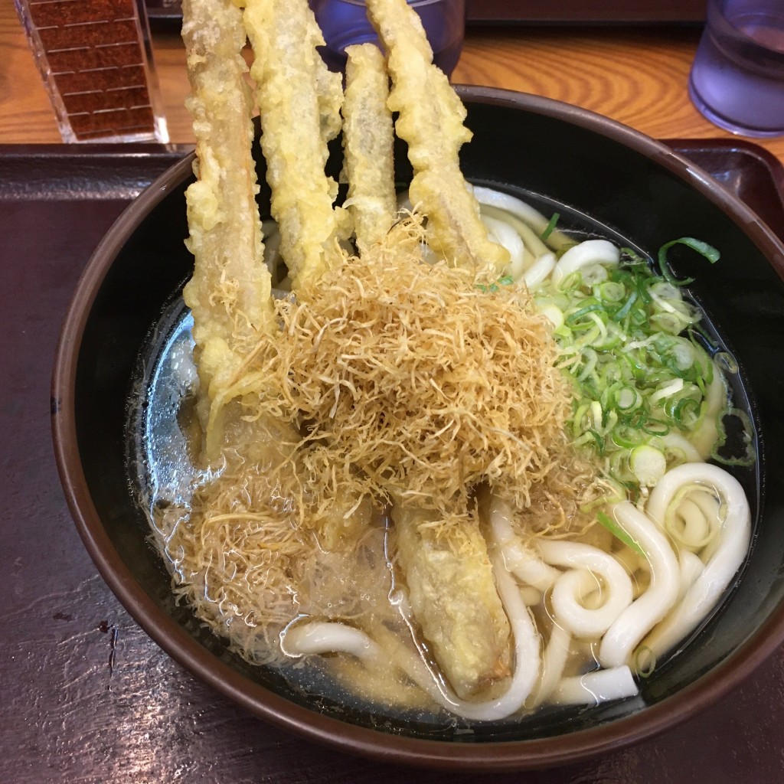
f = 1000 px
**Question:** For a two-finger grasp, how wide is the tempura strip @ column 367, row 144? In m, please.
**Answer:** Around 0.015 metres, I'd say.

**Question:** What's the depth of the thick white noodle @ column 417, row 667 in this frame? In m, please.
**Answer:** That's 0.271 metres.

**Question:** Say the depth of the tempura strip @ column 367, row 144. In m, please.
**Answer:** Roughly 0.304 metres from the viewpoint.

